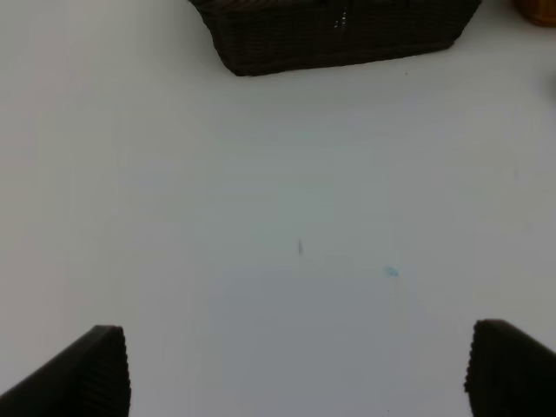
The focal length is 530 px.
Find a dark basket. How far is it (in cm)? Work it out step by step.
Position in the image: (340, 34)
Edge pixels: (212, 38), (457, 38)
Size in the image = 457 - 212 = 245 px
Real size: about 24.7 cm
Depth = focal length * real size / size in the image = 530 * 24.7 / 245 = 53.4 cm
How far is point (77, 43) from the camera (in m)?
0.56
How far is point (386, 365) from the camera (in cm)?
36.0
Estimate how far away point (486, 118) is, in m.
0.50
